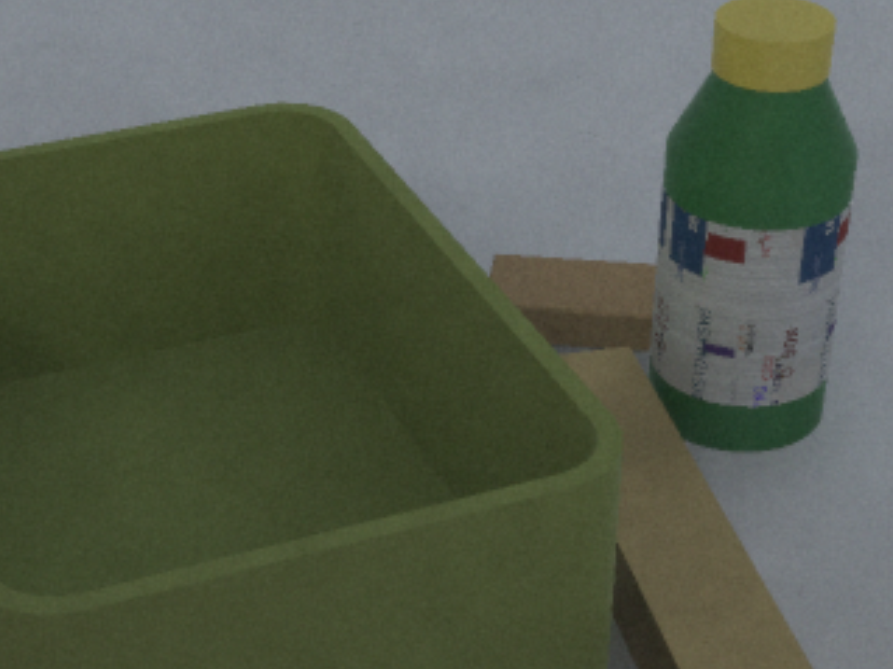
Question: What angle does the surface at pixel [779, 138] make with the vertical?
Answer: 27°

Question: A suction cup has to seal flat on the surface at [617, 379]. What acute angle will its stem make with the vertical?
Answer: 0°

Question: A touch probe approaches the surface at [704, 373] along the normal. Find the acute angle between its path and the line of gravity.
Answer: 90°

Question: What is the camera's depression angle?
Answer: 32°

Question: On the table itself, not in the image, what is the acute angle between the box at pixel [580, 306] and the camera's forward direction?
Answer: 83°

